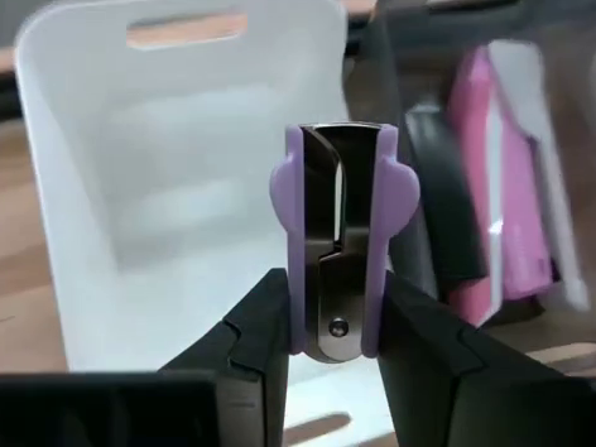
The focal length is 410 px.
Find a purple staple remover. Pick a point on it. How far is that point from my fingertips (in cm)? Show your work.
Where the fingertips would meet: pixel (328, 295), depth ~ 11.0 cm
Purple staple remover: pixel (342, 225), depth ~ 8.4 cm
Forward = object depth - fingertip depth = 8.4 - 11.0 = -2.6 cm
Right of the fingertips ~ 0.1 cm
Down from the fingertips ~ -1.9 cm
Straight-line distance = sqrt(forward**2 + right**2 + down**2) = sqrt((-2.6)**2 + 0.1**2 + (-1.9)**2) = 3.2 cm
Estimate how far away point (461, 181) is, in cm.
21.6
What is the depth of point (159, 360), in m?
0.22
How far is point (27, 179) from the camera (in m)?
0.23
